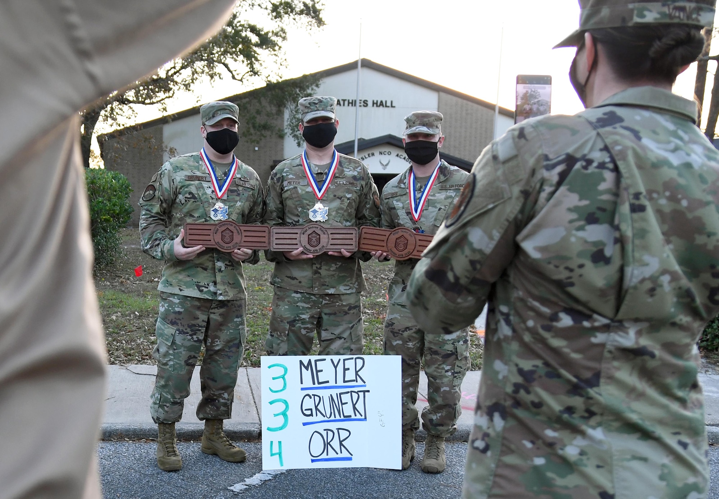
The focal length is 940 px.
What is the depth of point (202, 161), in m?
4.477
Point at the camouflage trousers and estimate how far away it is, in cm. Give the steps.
Pixel: (435, 368)
Endpoints: (403, 305), (448, 436)
Span in the image = √((448 - 403)² + (436 - 305)²) = 139 px
Physical span ≈ 66.4 cm
Distance = focal length · physical span / span in the image = 940 · 66.4 / 139 = 449.0 cm
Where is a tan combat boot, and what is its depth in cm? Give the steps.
Pixel: (167, 448)
Endpoints: (164, 423), (170, 470)
Span in the image = √((170 - 164)² + (470 - 423)²) = 47 px
Physical span ≈ 22.1 cm
Distance = focal length · physical span / span in the image = 940 · 22.1 / 47 = 442.0 cm
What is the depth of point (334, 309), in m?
4.611
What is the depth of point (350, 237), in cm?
445.2
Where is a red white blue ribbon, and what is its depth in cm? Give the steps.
Pixel: (424, 195)
Endpoints: (412, 217), (440, 162)
Span in the image = √((440 - 412)² + (217 - 162)²) = 62 px
Physical span ≈ 30.3 cm
Distance = focal length · physical span / span in the image = 940 · 30.3 / 62 = 459.4 cm
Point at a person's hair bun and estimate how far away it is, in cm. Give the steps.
Pixel: (676, 48)
Endpoints: (651, 61), (703, 36)
Span in the image = √((703 - 651)² + (61 - 36)²) = 58 px
Physical span ≈ 15.4 cm
Distance = focal length · physical span / span in the image = 940 · 15.4 / 58 = 249.6 cm
